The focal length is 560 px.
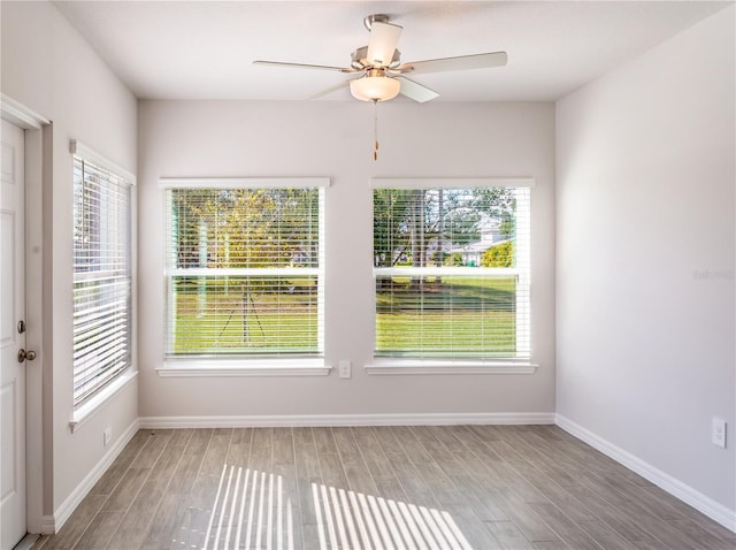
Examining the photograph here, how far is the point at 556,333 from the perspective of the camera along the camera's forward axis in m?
4.61

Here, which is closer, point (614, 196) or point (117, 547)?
point (117, 547)

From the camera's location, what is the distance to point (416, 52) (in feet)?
11.2

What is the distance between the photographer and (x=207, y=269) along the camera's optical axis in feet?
14.7

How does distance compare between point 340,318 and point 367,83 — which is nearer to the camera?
point 367,83

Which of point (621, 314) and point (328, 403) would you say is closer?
point (621, 314)

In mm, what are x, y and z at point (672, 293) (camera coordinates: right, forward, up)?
(1763, 3230, -110)

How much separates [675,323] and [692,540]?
3.76 feet

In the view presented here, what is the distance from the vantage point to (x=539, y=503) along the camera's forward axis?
3055 millimetres

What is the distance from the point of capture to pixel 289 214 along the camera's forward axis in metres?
4.49

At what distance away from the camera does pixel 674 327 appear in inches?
127

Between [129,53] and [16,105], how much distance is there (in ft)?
3.98

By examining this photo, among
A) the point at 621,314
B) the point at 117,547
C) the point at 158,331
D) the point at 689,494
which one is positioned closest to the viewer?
the point at 117,547

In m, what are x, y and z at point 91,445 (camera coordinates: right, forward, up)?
(-1.63, 3.29, -1.01)

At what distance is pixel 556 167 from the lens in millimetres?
4574

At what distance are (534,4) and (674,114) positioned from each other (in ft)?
3.63

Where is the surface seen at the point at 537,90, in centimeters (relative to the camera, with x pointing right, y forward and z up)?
(129, 423, 140)

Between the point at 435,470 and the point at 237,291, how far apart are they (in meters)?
2.09

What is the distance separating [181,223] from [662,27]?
3.55 meters

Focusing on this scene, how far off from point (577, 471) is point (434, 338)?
152 centimetres

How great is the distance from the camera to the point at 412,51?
3.39m

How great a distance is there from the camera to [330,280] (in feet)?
14.8

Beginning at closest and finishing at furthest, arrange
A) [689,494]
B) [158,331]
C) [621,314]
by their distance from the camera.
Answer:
[689,494]
[621,314]
[158,331]
